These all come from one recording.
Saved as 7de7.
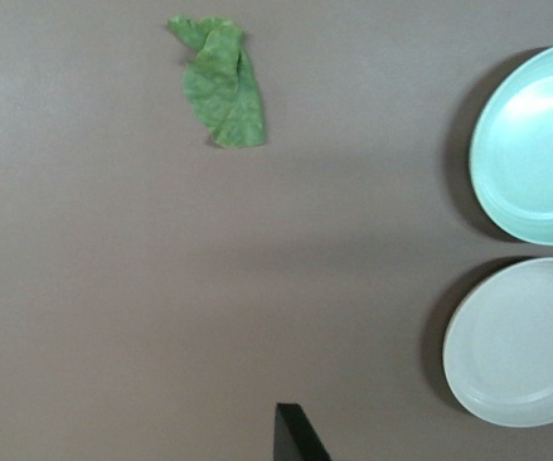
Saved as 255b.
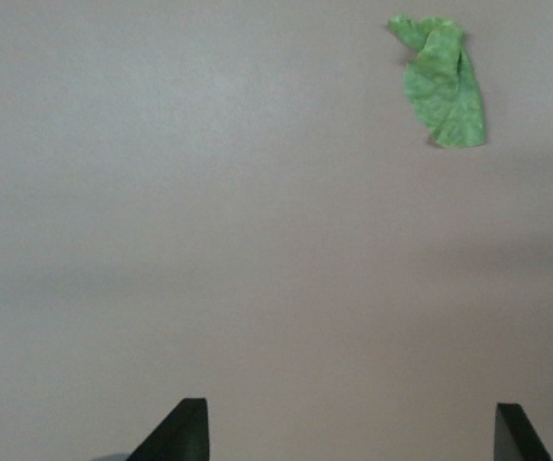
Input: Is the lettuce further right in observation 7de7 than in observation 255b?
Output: no
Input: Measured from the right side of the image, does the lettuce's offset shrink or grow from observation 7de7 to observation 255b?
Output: shrink
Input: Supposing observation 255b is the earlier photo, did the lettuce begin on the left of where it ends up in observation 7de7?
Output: no
